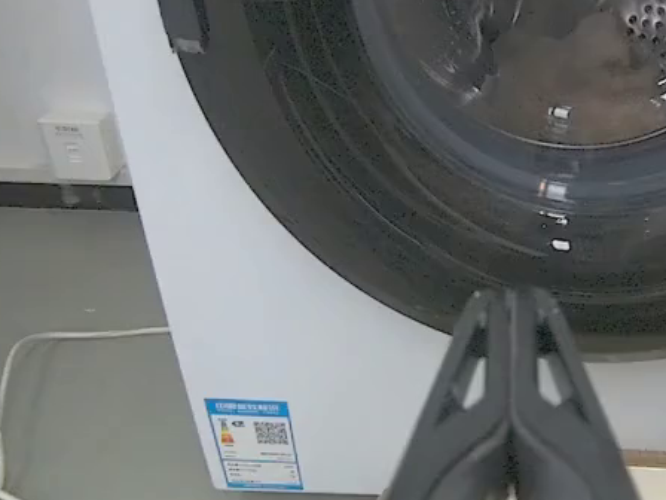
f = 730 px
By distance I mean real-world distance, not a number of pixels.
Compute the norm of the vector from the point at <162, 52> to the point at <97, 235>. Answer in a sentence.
A straight line from the point at <162, 52> to the point at <97, 235> would be 776 mm long.

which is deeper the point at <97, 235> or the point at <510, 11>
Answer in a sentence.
Looking at the point at <97, 235> and the point at <510, 11>, the one further back is the point at <97, 235>.

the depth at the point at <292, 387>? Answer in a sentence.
In camera coordinates, the point at <292, 387> has a depth of 614 mm.

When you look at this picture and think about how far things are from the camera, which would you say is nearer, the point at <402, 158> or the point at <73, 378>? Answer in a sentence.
Between the point at <402, 158> and the point at <73, 378>, the one closer to the camera is the point at <402, 158>.

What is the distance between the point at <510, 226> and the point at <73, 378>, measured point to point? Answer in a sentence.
The point at <510, 226> and the point at <73, 378> are 631 mm apart.

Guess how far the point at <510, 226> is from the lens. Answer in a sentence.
The point at <510, 226> has a depth from the camera of 470 mm.

